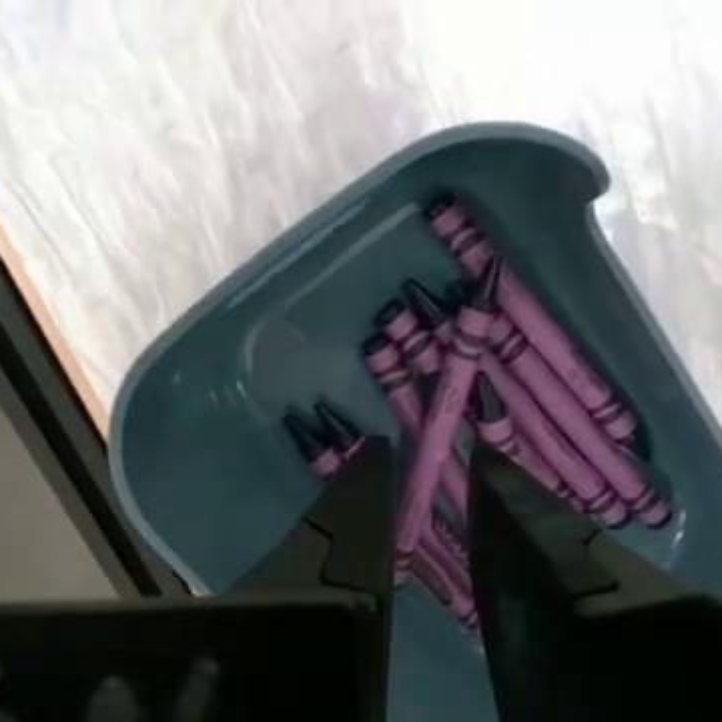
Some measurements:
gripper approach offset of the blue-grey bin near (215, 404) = 55 mm
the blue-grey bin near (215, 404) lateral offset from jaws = Left by 51 mm
